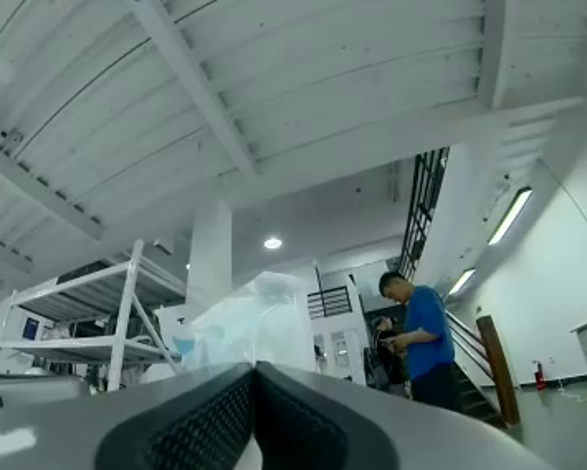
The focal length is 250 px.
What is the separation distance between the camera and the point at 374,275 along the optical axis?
7025 millimetres

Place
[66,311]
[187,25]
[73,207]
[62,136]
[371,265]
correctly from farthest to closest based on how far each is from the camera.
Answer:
[371,265] > [73,207] > [66,311] > [62,136] > [187,25]

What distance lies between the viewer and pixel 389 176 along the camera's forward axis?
6.153 m

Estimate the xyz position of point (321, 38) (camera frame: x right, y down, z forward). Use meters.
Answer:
(0.202, -1.199, 1.329)

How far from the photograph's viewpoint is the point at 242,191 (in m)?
1.976

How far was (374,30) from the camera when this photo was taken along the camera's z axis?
131.0 cm

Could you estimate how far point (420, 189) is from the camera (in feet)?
13.200

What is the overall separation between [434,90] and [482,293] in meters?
4.334

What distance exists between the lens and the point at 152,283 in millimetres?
1426

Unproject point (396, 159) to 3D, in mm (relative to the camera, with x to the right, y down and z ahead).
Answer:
(815, -592, 1907)

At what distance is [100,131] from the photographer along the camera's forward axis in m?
1.491

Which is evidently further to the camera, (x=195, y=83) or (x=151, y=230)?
(x=151, y=230)

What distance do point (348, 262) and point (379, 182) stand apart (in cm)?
238.3

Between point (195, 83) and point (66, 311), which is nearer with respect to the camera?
point (195, 83)

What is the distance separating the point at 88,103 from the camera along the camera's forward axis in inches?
51.11

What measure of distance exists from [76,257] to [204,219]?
229.2cm

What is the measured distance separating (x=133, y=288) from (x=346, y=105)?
1842 mm

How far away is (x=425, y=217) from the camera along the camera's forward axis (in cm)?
445.5

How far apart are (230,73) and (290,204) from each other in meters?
5.064

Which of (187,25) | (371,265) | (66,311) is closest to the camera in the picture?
(187,25)

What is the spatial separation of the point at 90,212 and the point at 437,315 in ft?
10.445

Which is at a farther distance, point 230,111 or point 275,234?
point 275,234

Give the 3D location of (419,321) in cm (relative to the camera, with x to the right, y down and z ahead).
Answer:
(79.9, 53.5, 146.8)
